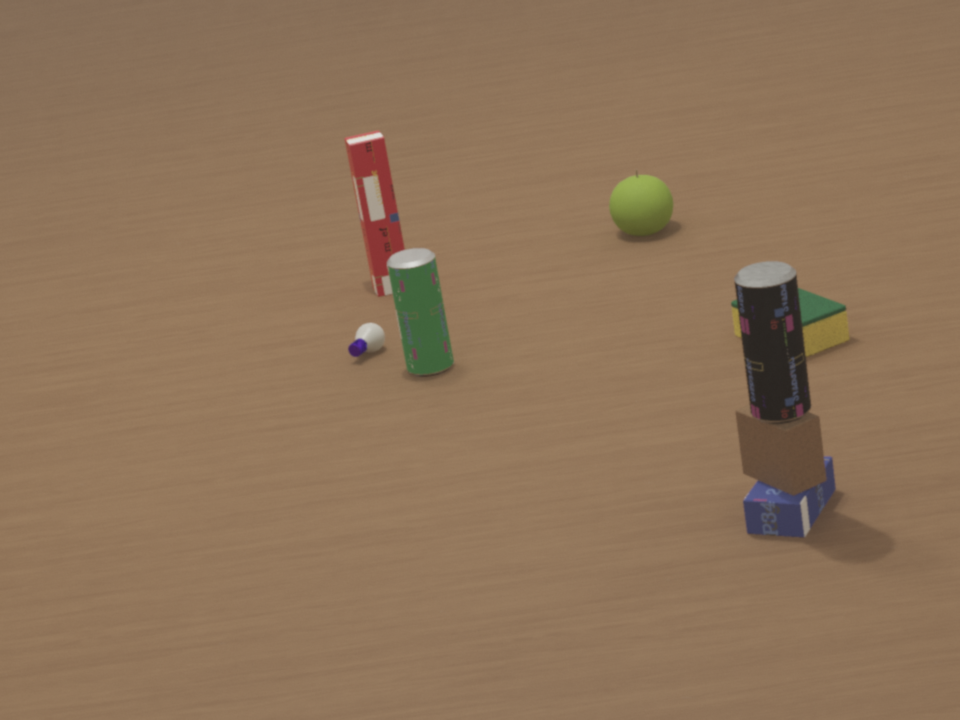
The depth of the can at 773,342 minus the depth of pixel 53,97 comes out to -2.06 meters.
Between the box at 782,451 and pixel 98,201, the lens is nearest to the box at 782,451.
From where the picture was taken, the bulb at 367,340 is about 2.42 meters away.
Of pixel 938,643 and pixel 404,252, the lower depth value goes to pixel 938,643.
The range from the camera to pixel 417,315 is 2.32 meters.
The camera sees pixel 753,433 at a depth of 1.89 meters.
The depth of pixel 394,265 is 2.30 meters.
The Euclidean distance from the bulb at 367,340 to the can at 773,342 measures 0.71 meters.
